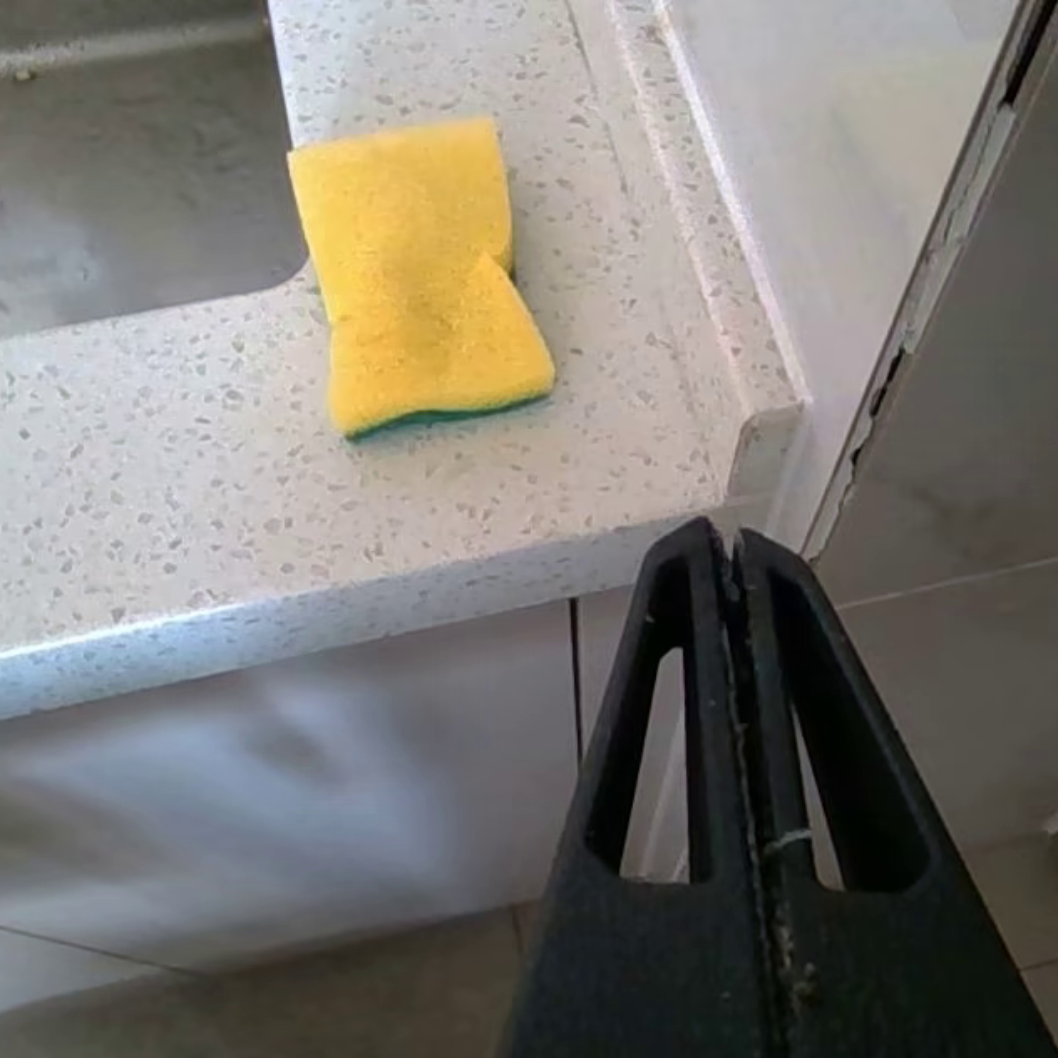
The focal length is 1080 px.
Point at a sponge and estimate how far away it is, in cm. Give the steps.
Position in the image: (421, 277)
Opposite edges: (320, 292), (511, 257)
Apparent span = sqrt((511 - 320)**2 + (292 - 257)**2) = 194 px
Actual span ~ 5.5 cm
Distance from the camera = focal length * actual span / apparent span = 1080 * 5.5 / 194 = 30.6 cm
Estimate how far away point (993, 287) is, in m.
0.197
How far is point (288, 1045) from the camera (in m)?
1.171
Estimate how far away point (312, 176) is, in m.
0.316
